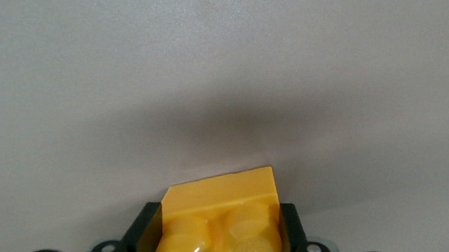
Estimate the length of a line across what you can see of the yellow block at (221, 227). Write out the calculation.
Physical span ≈ 5.3 cm
Edge pixels: (161, 239), (278, 217)
Apparent span = √((278 - 161)² + (239 - 217)²) = 119 px
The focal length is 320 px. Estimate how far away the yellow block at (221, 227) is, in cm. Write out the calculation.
Depth = focal length · physical span / apparent span = 320 · 5.3 / 119 = 14.3 cm
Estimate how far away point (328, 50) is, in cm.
17.8
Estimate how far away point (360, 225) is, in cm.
19.5
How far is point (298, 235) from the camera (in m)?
0.126
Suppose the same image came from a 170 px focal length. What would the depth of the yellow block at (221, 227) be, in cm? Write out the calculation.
Depth = focal length · physical span / apparent span = 170 · 5.3 / 119 = 7.6 cm
